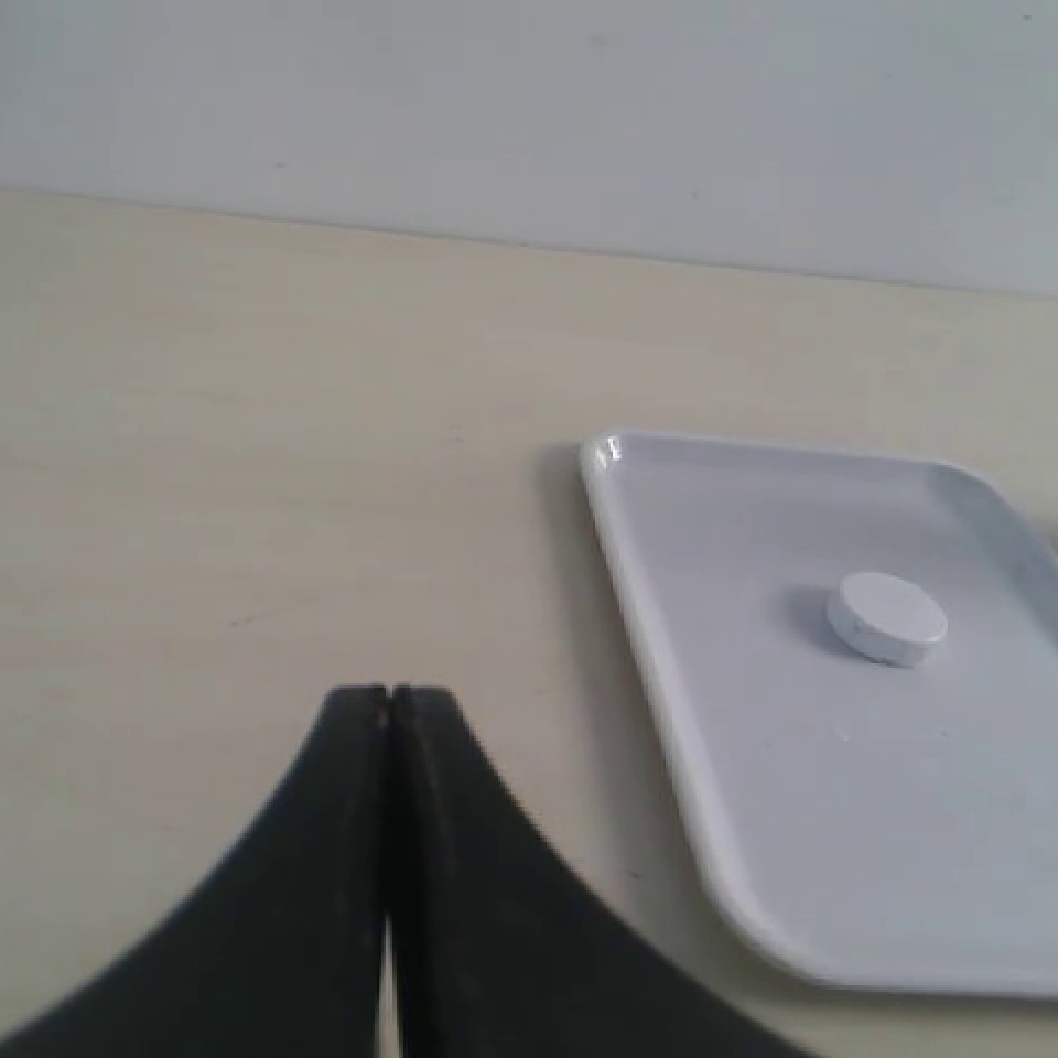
The estimated width of the white bottle cap is 3.8 cm.
The nearer to the camera, of the white bottle cap and the white tray, is the white tray.
